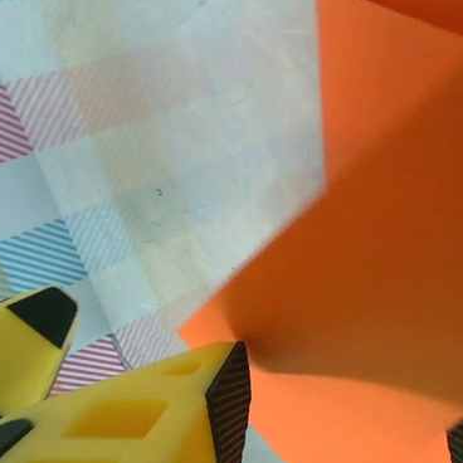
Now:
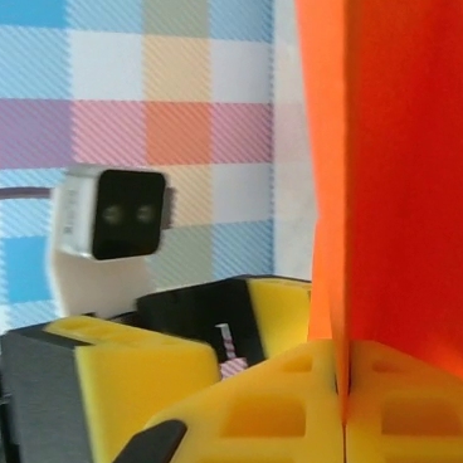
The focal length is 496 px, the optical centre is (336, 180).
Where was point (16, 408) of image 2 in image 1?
out of view
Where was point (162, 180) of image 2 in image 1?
out of view
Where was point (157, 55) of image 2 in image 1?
out of view
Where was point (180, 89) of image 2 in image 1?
out of view
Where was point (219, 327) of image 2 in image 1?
out of view
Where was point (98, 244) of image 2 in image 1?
out of view
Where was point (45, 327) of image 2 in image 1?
out of view
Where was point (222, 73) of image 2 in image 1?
out of view
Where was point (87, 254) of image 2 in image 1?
out of view
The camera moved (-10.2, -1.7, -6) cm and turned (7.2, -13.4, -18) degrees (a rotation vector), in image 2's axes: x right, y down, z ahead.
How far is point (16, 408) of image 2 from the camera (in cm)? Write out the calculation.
In image 1: out of view, so can't triangulate
Estimated depth ≈ 14.9 cm
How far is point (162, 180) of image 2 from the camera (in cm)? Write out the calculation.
In image 1: out of view, so can't triangulate
Estimated depth ≈ 24.1 cm
